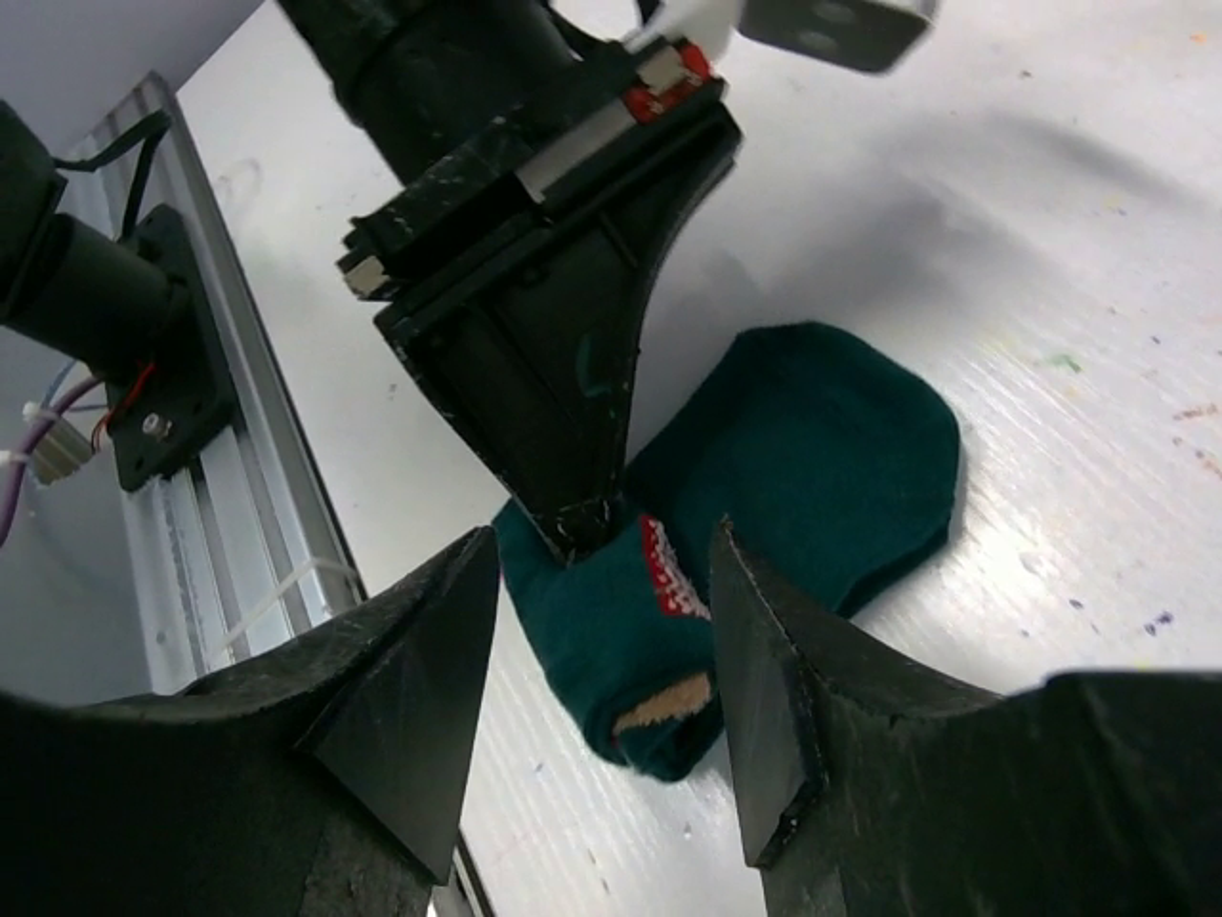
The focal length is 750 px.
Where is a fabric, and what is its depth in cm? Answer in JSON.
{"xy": [808, 440], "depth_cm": 21.4}
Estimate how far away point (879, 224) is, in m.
0.238
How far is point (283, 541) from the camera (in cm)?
30.2
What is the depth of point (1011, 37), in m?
0.243
